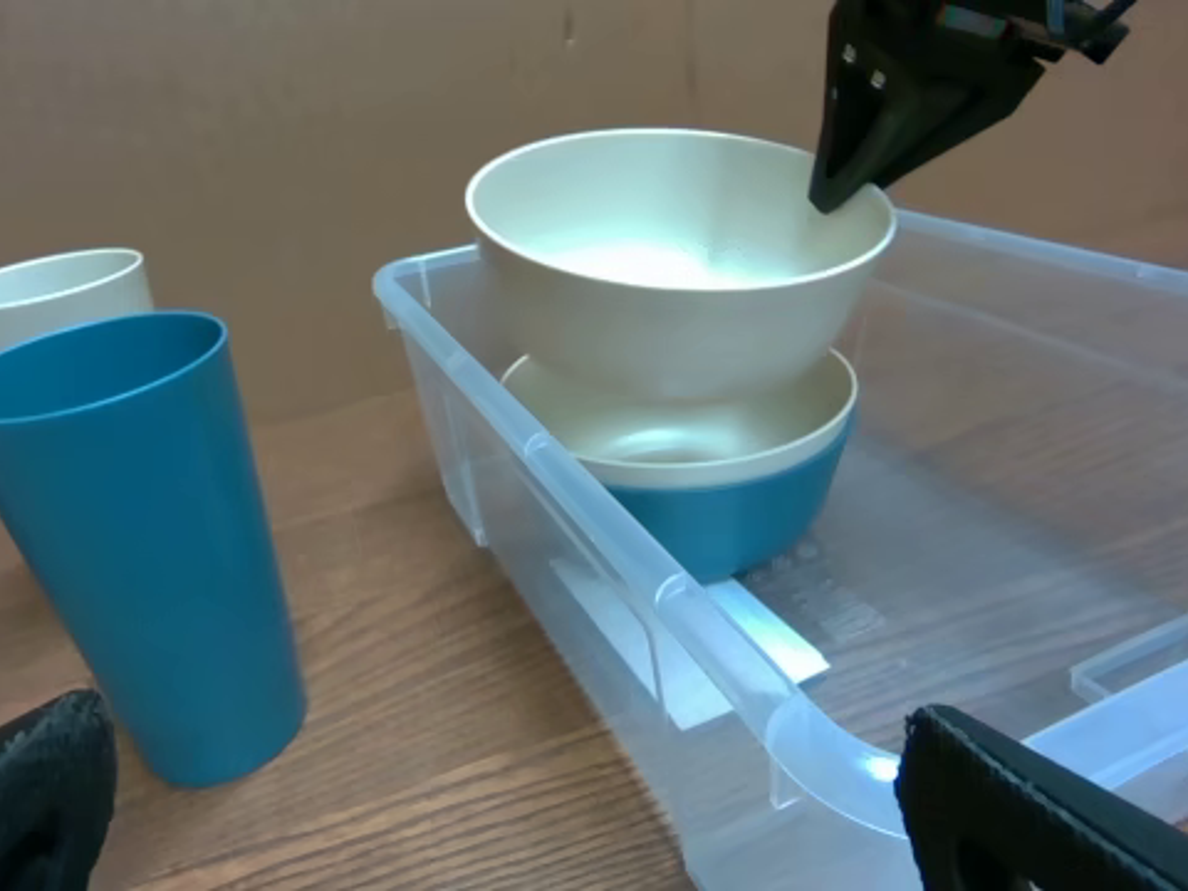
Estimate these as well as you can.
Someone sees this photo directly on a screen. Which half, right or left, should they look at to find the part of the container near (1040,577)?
right
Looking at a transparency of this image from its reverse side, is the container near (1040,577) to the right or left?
left
